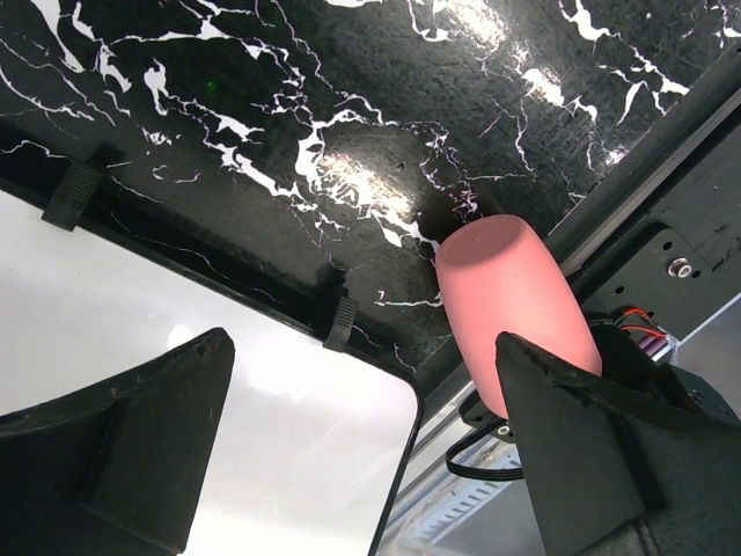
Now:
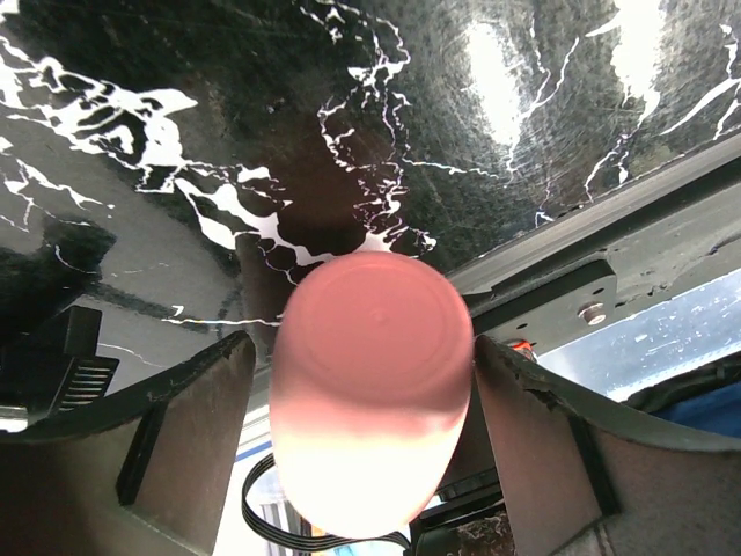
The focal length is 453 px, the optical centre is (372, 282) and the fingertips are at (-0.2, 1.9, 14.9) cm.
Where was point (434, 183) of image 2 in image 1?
[490, 187]
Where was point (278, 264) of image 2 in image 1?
[425, 255]
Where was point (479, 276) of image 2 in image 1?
[567, 259]
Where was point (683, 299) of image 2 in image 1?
out of view
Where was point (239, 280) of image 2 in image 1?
[409, 268]
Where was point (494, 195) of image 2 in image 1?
[530, 187]
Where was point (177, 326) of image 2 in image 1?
[384, 307]
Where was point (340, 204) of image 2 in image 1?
[445, 210]
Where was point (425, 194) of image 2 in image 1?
[488, 195]
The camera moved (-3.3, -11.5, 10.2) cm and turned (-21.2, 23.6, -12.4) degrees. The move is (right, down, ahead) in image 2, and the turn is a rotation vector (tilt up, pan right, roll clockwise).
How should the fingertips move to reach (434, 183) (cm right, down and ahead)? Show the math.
Same point in image 1: (490, 187)
Lens distortion: small
Without the rotation = (490, 187) rotated by (21.2, -23.6, 12.4) degrees = (343, 5)
Disparity in y = 5 − 183 = -178 px
Pixels from centre = 5 − 282 = -277 px
Depth = (focal length × move down − pixels from centre × move ahead) ÷ disparity = (453 × (-11.5) − (-277) × 10.2) ÷ (-178) = (-5209.5 − (-2825.4)) ÷ (-178) = -2384.1 ÷ (-178) = 13.4 cm
Right of the camera = (x − centre x) × depth ÷ focal length = (434 − 372) × 13.4 ÷ 453 = 1.8 cm
Down from the camera = (y − centre y) × depth ÷ focal length = (183 − 282) × 13.4 ÷ 453 = -2.9 cm
Offset = (right, down, depth) − fingertips = (1.8, -2.9, 13.4) − (-0.2, 1.9, 14.9) = (2.0, -4.8, -1.5) cm
Would the fingertips close on that exact spot? no
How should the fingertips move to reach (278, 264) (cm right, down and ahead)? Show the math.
Same point in image 1: (425, 255)
Lens distortion: small
Without the rotation = (425, 255) rotated by (21.2, -23.6, 12.4) degrees = (255, 61)
Disparity in y = 61 − 264 = -203 px
Pixels from centre = 61 − 282 = -221 px
Depth = (focal length × move down − pixels from centre × move ahead) ÷ disparity = (453 × (-11.5) − (-221) × 10.2) ÷ (-203) = (-5209.5 − (-2254.2)) ÷ (-203) = -2955.3 ÷ (-203) = 14.6 cm
Right of the camera = (x − centre x) × depth ÷ focal length = (278 − 372) × 14.6 ÷ 453 = -3.0 cm
Down from the camera = (y − centre y) × depth ÷ focal length = (264 − 282) × 14.6 ÷ 453 = -0.6 cm
Offset = (right, down, depth) − fingertips = (-3.0, -0.6, 14.6) − (-0.2, 1.9, 14.9) = (-2.8, -2.5, -0.3) cm
Would the fingertips close on that exact spot? no
